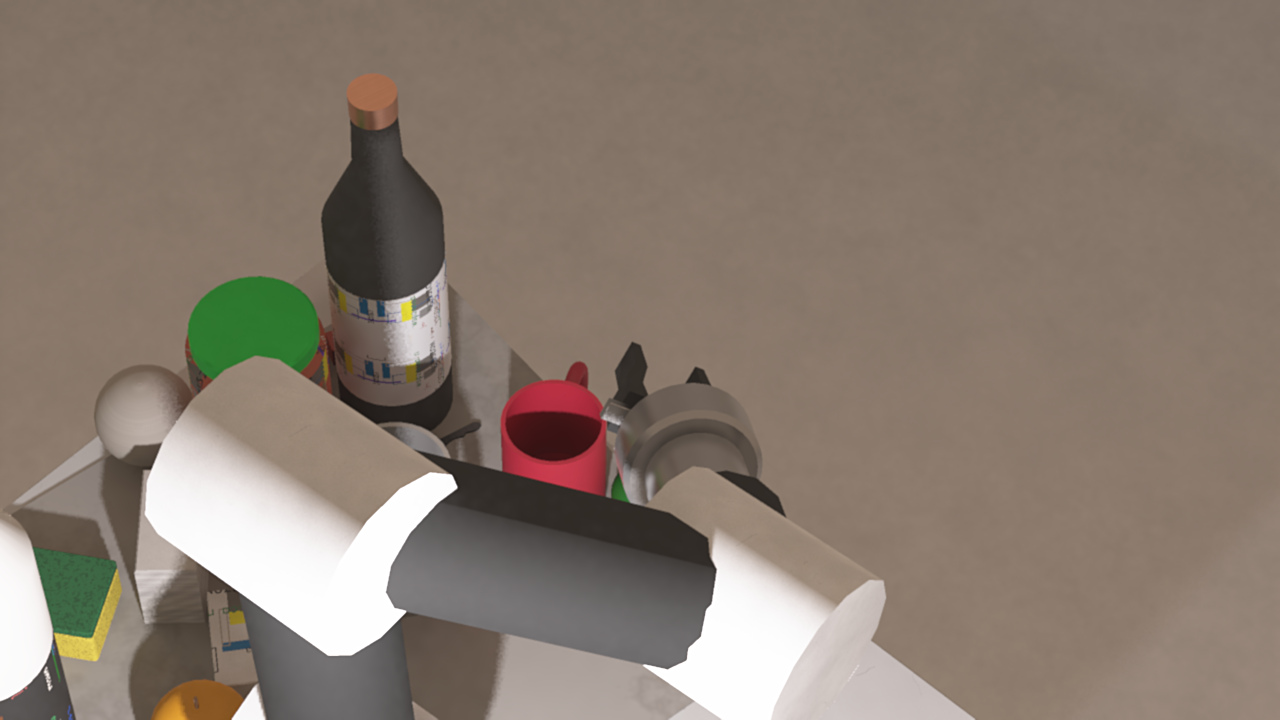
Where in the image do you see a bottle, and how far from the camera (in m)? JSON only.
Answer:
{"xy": [387, 272], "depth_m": 1.888}

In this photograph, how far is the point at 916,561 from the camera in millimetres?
2950

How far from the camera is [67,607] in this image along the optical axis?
1.907 meters

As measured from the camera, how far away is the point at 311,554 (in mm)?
1455

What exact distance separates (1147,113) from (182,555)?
1683 millimetres

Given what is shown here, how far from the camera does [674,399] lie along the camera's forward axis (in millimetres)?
1709

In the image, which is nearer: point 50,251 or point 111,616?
point 111,616

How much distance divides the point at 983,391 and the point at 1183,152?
40.0cm

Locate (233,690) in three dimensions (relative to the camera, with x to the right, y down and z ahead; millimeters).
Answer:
(-247, 201, 1860)

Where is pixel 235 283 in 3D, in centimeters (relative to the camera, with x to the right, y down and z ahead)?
(-25.4, -4.8, 191.9)

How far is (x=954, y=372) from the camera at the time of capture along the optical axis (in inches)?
121.67

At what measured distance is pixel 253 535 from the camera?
147.0 centimetres

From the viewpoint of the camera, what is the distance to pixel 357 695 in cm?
160.1

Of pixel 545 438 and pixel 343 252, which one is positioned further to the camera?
pixel 545 438

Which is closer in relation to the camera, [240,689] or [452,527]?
[452,527]

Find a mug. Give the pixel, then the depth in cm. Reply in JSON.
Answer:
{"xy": [556, 433], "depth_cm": 200.3}

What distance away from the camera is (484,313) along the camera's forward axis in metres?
3.128

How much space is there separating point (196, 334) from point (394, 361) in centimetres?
13.6

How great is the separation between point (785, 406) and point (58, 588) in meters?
1.258
